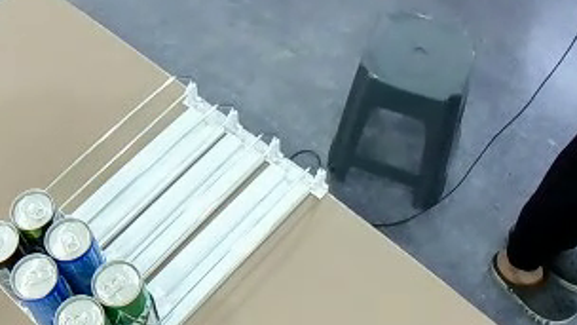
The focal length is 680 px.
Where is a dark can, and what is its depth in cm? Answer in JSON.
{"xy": [40, 287], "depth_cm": 68.1}
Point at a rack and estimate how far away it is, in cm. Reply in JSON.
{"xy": [209, 189], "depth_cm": 88.3}
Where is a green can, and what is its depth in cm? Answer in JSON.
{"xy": [120, 289], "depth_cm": 67.5}
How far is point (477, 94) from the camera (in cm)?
204.6
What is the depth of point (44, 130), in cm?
95.2
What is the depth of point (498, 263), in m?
1.73
